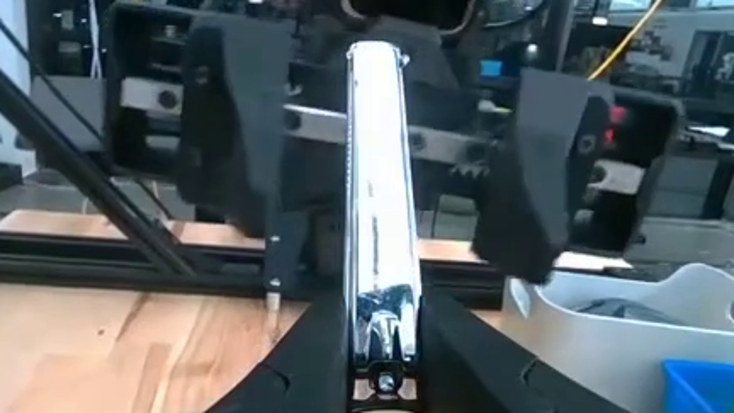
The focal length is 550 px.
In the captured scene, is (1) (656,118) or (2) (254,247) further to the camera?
(2) (254,247)

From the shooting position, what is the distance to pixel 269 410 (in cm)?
6.0

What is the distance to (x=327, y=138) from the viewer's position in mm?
177

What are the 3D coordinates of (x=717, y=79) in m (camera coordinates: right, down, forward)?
(2.161, -0.786, 3.536)

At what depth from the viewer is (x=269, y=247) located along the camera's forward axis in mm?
532

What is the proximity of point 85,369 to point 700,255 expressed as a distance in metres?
3.904

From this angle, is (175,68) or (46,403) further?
(46,403)

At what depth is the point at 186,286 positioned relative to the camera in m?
0.495

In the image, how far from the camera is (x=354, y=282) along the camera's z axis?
97 millimetres

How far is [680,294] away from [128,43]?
1.702 ft

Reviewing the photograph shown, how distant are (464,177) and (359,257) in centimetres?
9.5

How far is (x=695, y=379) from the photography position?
38.1cm

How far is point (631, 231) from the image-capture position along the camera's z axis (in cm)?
19.4

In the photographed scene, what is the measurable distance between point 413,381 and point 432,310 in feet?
0.042

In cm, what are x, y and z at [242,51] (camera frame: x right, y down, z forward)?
(-3.5, -4.3, 15.3)

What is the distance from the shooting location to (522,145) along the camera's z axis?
14.9cm

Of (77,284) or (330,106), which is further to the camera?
(77,284)

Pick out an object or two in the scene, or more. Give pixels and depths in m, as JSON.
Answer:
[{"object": "long silvery tube", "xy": [379, 203], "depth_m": 0.106}]
